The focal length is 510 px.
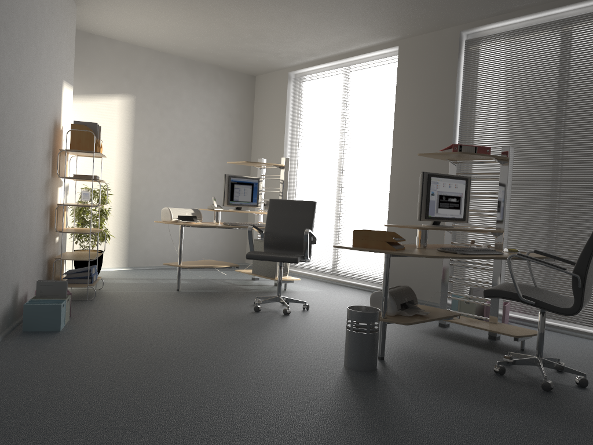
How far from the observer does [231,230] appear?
7.99 metres

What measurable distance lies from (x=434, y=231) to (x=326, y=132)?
2225 mm

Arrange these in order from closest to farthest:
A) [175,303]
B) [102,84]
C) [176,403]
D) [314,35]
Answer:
[176,403] < [175,303] < [314,35] < [102,84]

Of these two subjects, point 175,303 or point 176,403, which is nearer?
point 176,403

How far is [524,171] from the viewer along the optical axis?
494 cm

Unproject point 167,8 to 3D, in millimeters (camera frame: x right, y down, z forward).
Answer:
(-1362, -2261, 5427)

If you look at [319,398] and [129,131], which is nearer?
[319,398]

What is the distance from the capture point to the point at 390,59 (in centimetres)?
622

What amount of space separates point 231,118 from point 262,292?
3.26 m

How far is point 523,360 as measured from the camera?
10.7 ft

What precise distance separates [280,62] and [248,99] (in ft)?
3.38

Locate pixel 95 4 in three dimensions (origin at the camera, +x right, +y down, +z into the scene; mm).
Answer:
(-2136, -2308, 5451)

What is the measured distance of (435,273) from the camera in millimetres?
5575

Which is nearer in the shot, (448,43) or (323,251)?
(448,43)

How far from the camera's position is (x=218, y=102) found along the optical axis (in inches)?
303

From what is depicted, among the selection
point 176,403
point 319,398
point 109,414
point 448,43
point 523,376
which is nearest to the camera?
point 109,414

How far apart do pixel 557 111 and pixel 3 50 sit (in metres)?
4.49

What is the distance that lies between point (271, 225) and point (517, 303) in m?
2.50

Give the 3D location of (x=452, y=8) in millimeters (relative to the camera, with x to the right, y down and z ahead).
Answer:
(1515, -2077, 4985)

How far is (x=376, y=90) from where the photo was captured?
6.33m

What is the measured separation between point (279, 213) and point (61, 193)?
2.22 metres

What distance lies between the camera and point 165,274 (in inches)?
261

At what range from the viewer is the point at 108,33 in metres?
6.41
